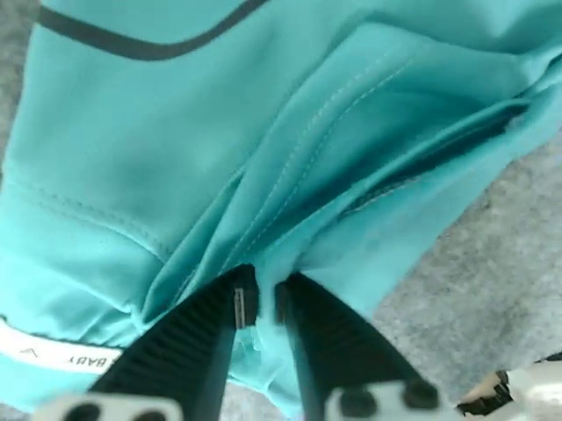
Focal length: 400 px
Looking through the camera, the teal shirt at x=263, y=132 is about 0.118 metres away.
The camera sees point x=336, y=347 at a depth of 0.094 metres.
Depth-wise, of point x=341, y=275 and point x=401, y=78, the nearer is point x=401, y=78.
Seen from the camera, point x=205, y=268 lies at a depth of 0.127 metres.
